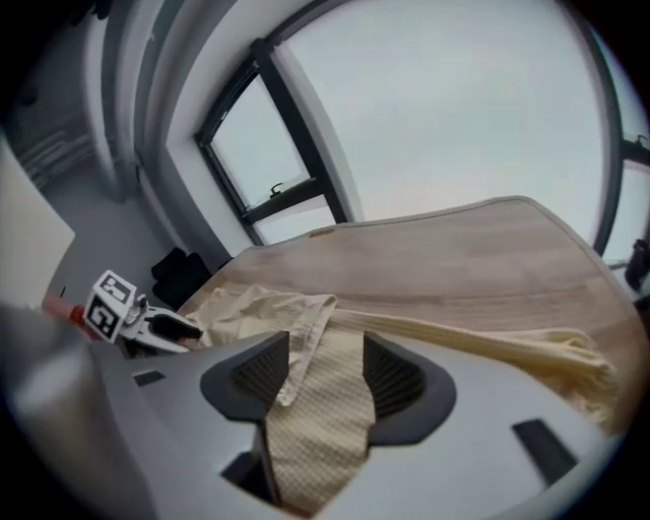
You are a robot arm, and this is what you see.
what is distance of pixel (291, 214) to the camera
approximately 105 cm
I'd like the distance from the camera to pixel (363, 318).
approximately 20 cm
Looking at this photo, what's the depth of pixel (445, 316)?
approximately 15 cm
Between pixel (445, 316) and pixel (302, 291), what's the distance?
approximately 26 cm
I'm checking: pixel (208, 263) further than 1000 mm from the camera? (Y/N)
Y
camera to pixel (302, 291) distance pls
approximately 32 cm
